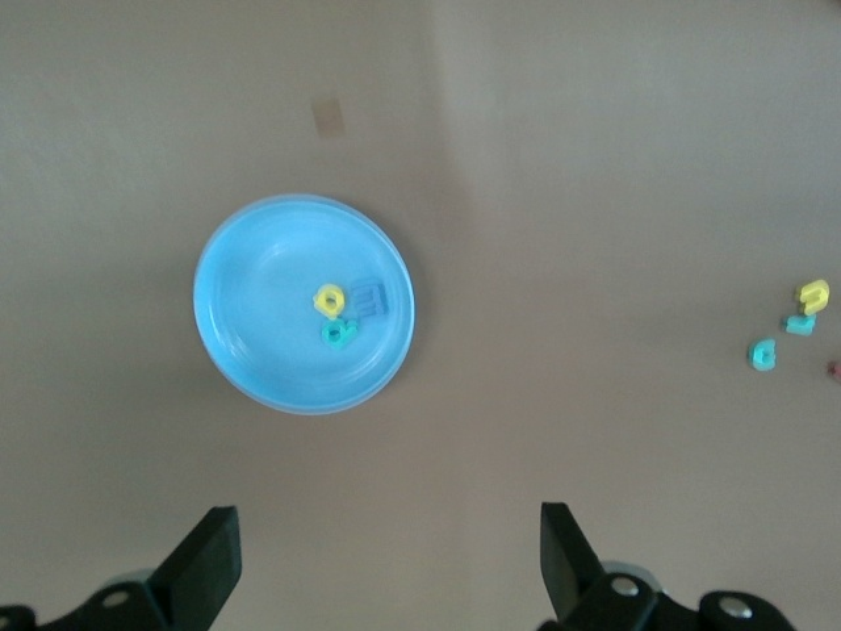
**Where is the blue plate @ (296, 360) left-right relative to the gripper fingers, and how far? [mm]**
left: 113 mm

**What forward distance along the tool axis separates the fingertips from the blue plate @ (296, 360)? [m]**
about 0.324 m

